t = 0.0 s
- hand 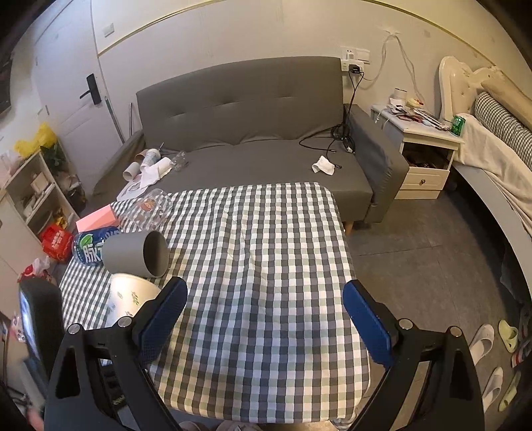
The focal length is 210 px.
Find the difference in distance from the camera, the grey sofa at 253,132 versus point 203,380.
83.3 centimetres.
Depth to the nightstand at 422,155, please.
92.4 centimetres.
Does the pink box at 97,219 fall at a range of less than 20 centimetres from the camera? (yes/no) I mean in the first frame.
No.
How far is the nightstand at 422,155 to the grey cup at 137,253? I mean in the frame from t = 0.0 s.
139.1 centimetres.
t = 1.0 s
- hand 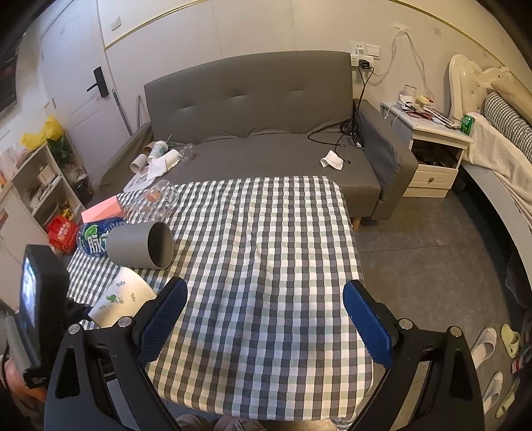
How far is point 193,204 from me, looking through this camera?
37.7 centimetres.
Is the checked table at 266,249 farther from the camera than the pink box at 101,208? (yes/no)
No.
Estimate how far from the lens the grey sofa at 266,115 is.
95.7 centimetres.
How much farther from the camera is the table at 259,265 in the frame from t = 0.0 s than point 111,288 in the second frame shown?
10.4 centimetres.
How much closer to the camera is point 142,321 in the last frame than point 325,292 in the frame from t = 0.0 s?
17.7 centimetres.
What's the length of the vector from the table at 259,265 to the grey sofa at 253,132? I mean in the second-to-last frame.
90.5 centimetres.
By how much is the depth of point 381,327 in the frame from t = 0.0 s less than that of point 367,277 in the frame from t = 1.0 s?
68.4 centimetres.
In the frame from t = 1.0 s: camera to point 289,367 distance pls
18.1 centimetres.
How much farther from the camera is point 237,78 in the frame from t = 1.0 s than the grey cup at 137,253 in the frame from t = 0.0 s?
60.3 centimetres.
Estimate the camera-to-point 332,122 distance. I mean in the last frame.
93.7 centimetres.
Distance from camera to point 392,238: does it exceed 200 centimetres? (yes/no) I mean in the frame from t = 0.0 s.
No.
